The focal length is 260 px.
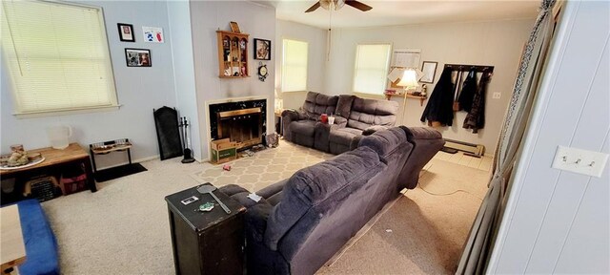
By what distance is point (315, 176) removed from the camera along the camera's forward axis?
139 cm

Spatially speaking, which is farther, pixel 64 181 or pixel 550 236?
pixel 64 181

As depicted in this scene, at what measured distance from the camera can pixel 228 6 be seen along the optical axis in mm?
3693

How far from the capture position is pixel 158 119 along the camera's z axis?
3834mm

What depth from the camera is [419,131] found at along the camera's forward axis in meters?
2.47

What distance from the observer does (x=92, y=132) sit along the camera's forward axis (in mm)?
3334

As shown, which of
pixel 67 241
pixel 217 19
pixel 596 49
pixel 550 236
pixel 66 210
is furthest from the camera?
pixel 217 19

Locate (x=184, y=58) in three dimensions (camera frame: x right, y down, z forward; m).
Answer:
(-1.71, -1.12, 3.64)

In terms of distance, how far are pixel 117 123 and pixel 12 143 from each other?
0.98 m

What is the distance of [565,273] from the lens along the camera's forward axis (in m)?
1.33

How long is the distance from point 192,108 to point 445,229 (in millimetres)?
3556

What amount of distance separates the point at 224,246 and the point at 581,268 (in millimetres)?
1857

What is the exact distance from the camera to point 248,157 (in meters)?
4.20

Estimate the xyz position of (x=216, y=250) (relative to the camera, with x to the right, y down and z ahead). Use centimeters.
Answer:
(-49, 62, 142)

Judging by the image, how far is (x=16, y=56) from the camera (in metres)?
2.67

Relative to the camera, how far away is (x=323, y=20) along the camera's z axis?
17.2 feet

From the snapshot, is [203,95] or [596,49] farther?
[203,95]

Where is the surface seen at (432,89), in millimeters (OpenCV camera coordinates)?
(2599, -983, 5234)

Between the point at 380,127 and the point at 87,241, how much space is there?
402cm

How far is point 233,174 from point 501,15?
4849mm

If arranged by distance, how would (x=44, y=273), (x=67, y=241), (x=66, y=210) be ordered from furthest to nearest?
(x=66, y=210), (x=67, y=241), (x=44, y=273)

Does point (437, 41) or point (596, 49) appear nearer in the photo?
point (596, 49)

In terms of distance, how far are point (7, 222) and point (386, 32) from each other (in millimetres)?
6132
